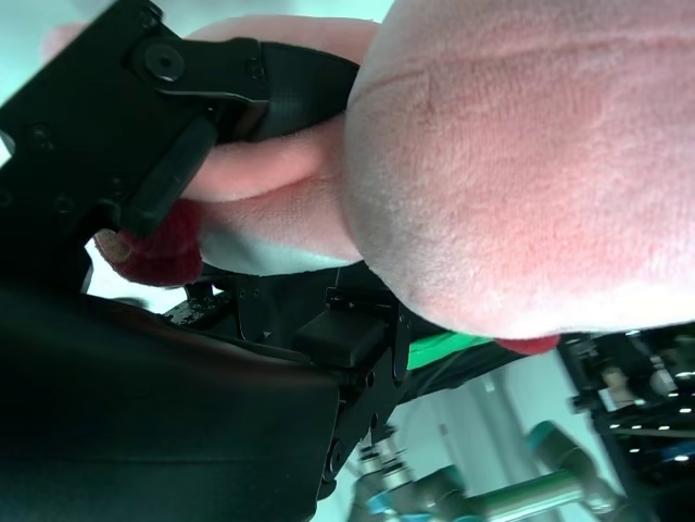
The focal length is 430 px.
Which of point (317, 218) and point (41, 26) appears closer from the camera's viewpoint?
point (317, 218)

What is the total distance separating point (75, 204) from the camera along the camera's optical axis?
59 millimetres

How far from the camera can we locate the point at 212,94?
6.8 centimetres

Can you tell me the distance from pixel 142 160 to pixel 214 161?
0.055 feet

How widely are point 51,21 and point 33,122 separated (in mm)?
193

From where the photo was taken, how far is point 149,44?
6.4 cm

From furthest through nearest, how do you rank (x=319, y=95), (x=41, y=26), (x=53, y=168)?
(x=41, y=26), (x=319, y=95), (x=53, y=168)

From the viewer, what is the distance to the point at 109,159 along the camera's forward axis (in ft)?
0.20

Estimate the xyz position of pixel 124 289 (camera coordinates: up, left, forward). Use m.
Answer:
(-0.026, 0.227, 0.427)

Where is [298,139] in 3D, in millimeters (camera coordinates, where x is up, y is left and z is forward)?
(23, 10, 81)

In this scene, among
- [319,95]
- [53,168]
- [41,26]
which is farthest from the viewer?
[41,26]

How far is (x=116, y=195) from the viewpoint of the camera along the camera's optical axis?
0.06m

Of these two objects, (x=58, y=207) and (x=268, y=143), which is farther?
(x=268, y=143)

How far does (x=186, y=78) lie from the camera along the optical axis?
2.60 inches

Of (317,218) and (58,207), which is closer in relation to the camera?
(58,207)

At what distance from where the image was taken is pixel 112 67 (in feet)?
0.20

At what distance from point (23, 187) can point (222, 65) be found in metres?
0.03

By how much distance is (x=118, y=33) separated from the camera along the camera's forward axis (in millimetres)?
63

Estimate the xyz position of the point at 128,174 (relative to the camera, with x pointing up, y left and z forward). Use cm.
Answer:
(1.3, 3.2, 6.1)

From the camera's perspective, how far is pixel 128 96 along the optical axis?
0.06 metres
